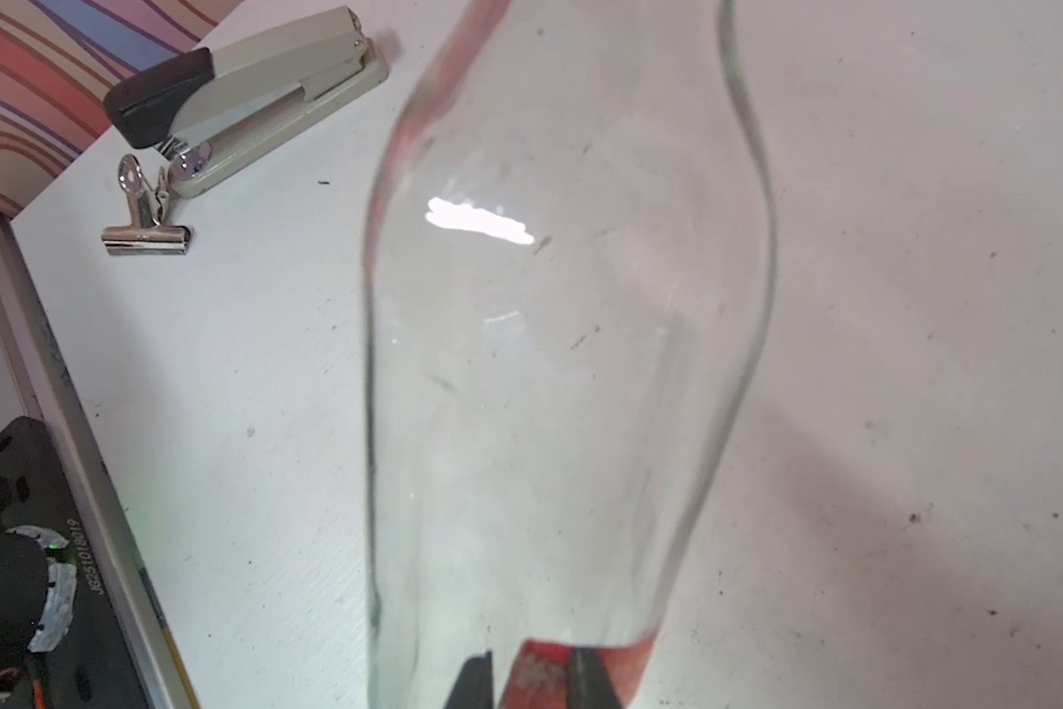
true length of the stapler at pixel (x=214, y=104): 0.142 m
